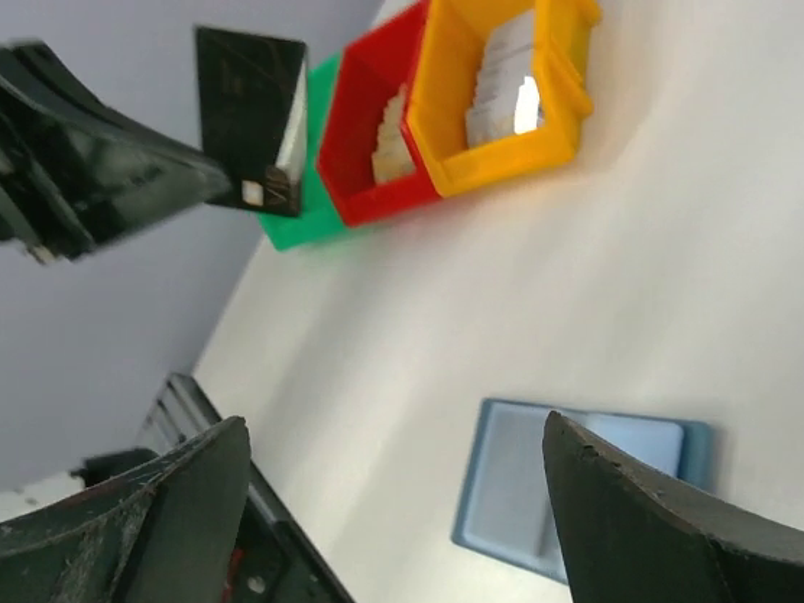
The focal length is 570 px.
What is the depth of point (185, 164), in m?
0.280
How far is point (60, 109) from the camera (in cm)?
26.3
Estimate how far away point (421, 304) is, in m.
0.493
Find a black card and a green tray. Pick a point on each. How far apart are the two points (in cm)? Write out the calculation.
Black card: pixel (249, 75), depth ≈ 26.1 cm
Green tray: pixel (320, 223), depth ≈ 58.1 cm
Offset across the image ≈ 1.9 cm
Depth offset = 58.1 - 26.1 = 32.0 cm
Total distance = sqrt(offset across the image^2 + depth offset^2) = sqrt(1.9^2 + 32.0^2) = 32.1 cm
